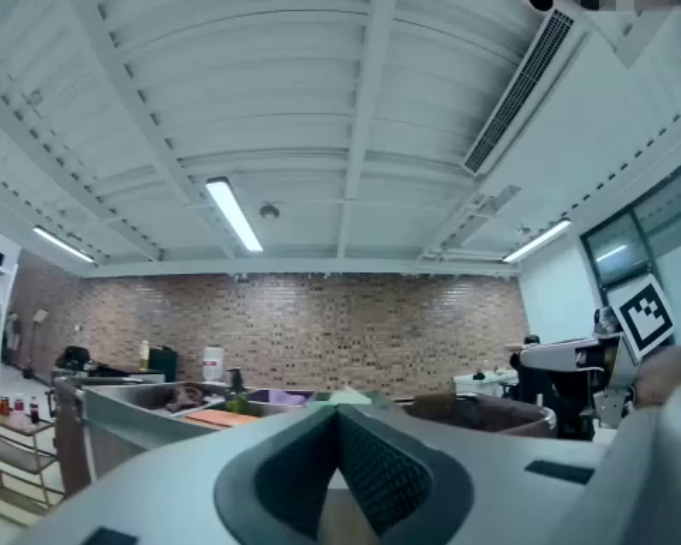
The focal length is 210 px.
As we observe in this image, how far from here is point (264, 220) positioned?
3.934 m

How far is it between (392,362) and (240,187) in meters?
4.197

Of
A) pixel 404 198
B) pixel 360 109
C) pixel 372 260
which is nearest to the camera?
pixel 360 109

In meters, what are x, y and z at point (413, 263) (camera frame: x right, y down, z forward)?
(1.620, -0.221, 4.634)

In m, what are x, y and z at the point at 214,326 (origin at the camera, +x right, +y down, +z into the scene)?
(-2.860, 1.184, 4.310)

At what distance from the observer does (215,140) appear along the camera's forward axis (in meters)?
2.266

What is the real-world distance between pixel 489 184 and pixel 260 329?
186.28 inches

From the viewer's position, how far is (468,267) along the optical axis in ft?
14.853

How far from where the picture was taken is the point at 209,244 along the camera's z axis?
473.7cm

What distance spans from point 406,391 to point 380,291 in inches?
85.59

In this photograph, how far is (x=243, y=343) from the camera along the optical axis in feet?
13.726

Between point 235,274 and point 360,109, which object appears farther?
point 235,274

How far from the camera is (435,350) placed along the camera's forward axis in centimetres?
405.8

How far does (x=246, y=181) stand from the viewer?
2.988 meters

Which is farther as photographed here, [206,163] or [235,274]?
[235,274]

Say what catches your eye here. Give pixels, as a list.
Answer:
- cart [14,455]

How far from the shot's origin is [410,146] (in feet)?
8.008

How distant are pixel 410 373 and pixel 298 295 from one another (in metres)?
2.868
